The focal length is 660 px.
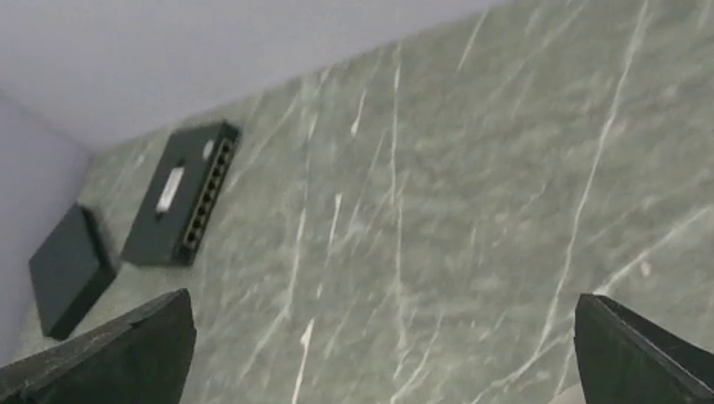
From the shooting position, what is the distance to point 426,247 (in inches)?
18.92

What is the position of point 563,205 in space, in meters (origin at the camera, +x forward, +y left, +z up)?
(0.421, -0.135, -0.002)

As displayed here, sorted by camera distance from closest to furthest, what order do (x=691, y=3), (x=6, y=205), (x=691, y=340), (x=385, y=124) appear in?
(x=691, y=340) < (x=691, y=3) < (x=385, y=124) < (x=6, y=205)

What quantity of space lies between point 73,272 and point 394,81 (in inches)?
17.12

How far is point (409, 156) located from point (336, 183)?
7.7 cm

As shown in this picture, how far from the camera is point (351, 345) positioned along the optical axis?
1.584 feet

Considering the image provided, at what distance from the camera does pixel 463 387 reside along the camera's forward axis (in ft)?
1.33

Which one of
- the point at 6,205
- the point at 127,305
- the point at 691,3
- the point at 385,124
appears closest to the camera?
the point at 691,3

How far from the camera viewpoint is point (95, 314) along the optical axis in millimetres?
737

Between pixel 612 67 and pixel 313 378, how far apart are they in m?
0.31

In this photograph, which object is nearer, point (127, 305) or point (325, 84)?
point (325, 84)

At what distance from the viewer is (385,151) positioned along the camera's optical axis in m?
0.56

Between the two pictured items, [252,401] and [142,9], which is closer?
[252,401]

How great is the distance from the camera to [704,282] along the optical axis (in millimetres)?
340

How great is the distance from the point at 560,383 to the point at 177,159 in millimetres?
504

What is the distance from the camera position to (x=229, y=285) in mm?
611

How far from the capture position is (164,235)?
678 millimetres

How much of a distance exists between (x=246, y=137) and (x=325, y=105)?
0.11 m

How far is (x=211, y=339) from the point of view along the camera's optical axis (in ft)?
1.94

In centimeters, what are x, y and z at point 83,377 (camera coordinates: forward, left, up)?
(10.2, 4.1, -2.6)

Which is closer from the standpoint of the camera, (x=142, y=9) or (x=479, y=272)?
(x=479, y=272)

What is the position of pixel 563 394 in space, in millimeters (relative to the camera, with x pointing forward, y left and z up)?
(362, -117, -109)

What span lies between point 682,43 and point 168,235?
0.49 metres
